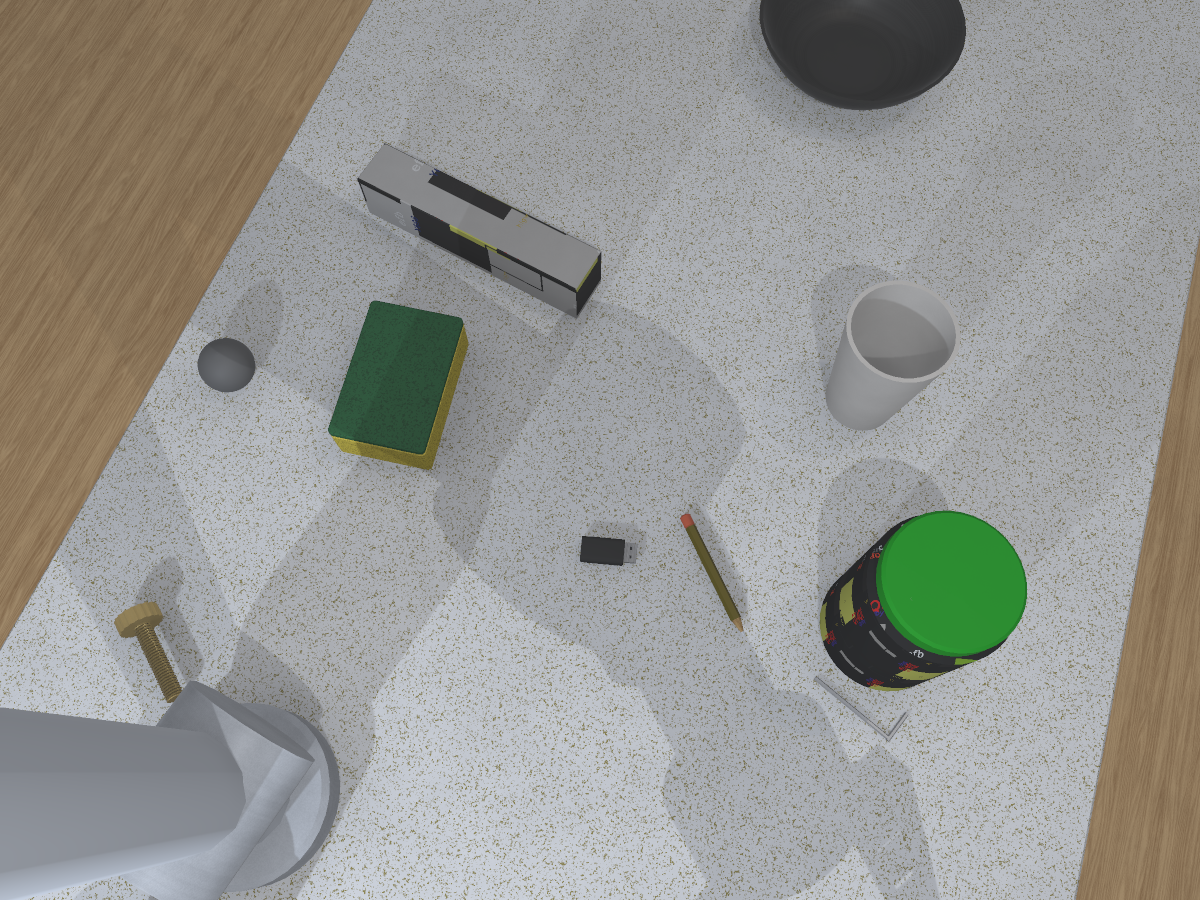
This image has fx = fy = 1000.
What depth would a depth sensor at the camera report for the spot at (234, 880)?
approx. 23.6 inches

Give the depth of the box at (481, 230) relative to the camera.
approx. 29.2 inches

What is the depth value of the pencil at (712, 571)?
approx. 27.3 inches

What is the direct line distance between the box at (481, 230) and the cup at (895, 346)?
approx. 12.4 inches

